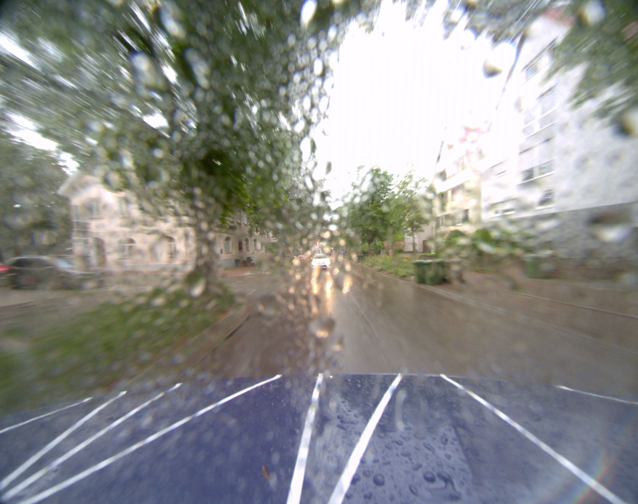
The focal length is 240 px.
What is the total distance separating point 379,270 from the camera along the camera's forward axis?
17812 millimetres

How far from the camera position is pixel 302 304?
25.2 ft

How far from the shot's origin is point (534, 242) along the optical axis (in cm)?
1283

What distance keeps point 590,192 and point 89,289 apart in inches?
1012

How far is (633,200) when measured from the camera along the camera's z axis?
9713 millimetres

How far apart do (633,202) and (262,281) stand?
1772 centimetres

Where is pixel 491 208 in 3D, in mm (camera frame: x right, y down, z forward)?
(13755, -3414, 18703)

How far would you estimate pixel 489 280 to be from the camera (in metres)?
10.9

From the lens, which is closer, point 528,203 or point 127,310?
point 127,310

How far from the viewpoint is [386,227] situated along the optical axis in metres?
27.2

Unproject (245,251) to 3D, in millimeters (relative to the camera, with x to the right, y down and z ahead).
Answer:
(-8798, -48, 28561)

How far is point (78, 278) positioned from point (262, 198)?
380 inches

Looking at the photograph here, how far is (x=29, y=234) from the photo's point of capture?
2359 cm

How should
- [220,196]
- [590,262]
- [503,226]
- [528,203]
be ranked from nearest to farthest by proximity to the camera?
[220,196] → [590,262] → [528,203] → [503,226]

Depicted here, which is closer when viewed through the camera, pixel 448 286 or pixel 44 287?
pixel 448 286

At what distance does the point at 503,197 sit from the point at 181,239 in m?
24.9

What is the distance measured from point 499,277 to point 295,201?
1961 cm

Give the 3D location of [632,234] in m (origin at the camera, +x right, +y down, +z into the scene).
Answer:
(13.16, -0.72, 9.78)

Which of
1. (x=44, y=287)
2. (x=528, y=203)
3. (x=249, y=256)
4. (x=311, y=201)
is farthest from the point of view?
(x=249, y=256)

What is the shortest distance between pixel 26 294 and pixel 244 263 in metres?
16.2

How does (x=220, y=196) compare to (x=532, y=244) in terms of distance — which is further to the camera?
(x=532, y=244)

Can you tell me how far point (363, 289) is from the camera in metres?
10.2

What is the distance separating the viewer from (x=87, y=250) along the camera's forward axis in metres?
19.9
